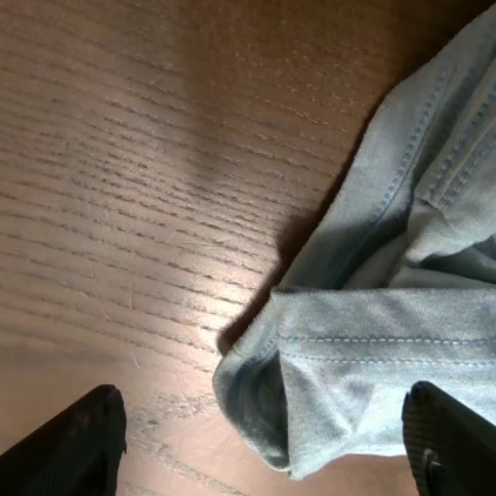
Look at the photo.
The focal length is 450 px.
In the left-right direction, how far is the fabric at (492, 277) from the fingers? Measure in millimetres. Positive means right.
72

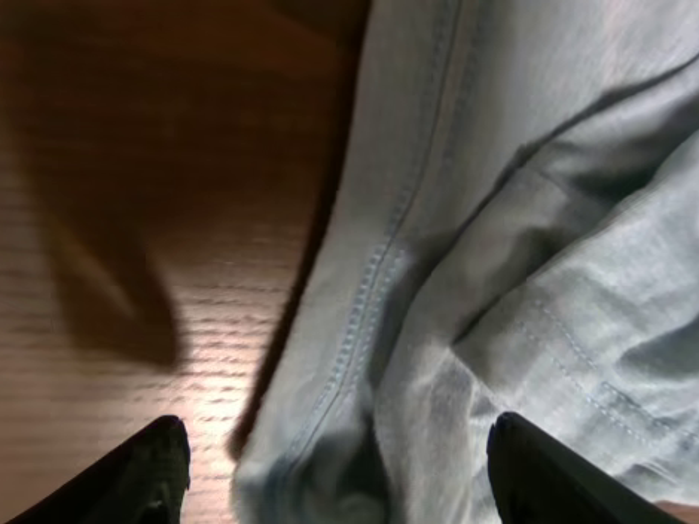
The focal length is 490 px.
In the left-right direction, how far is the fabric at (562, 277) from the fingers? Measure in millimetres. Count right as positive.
54

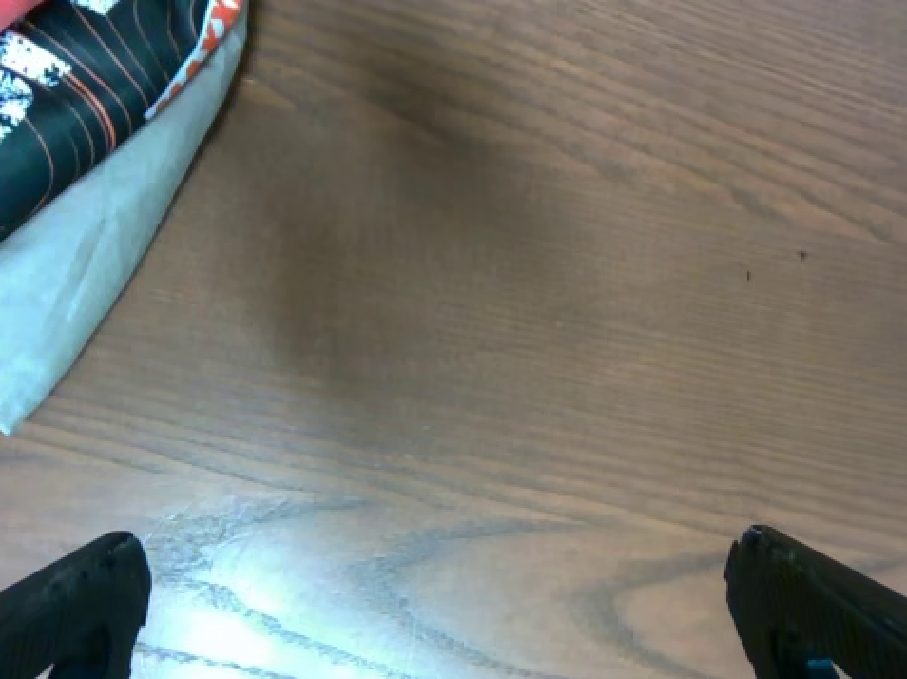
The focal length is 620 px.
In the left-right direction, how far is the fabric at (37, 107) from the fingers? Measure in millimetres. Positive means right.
-146

